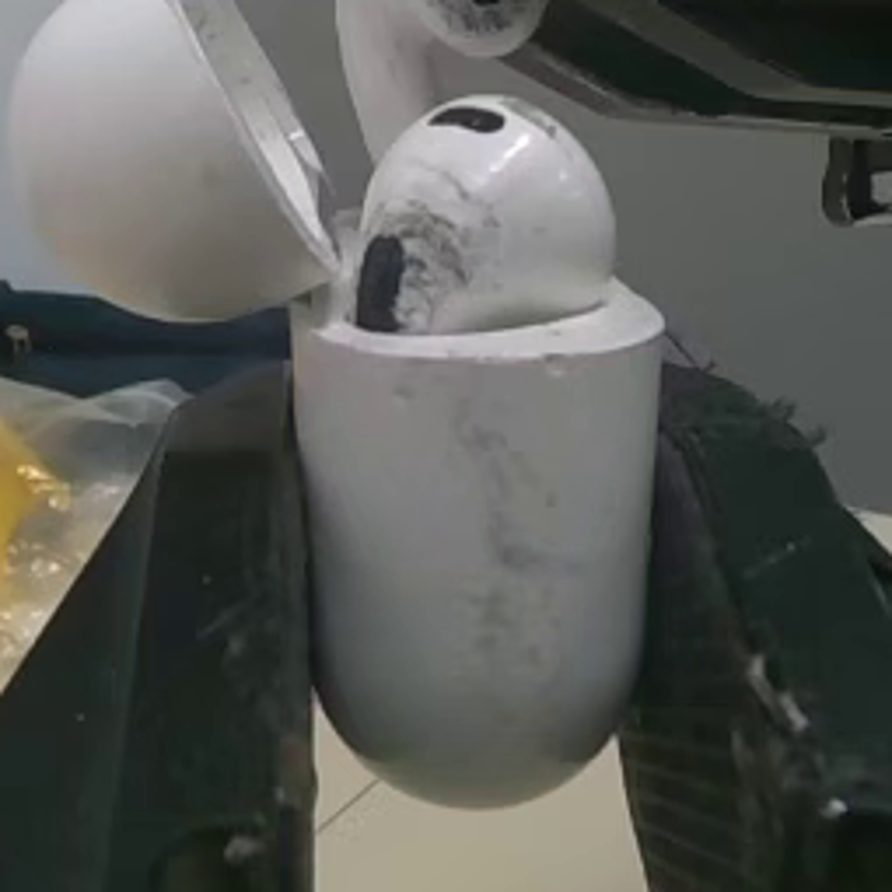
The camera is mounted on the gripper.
the earbud near [487, 222] width across (centimetres): 1.3
